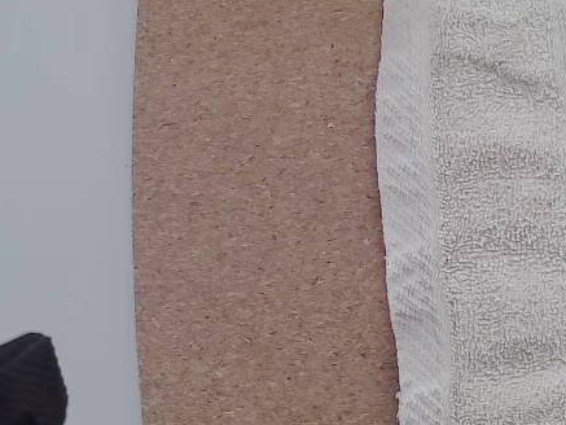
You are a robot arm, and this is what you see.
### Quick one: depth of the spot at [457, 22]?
0.232 metres

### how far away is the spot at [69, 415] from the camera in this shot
0.224 metres

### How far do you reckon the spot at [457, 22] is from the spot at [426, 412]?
0.130 metres

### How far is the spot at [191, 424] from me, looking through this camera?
0.220 metres

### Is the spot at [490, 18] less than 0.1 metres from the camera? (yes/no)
no

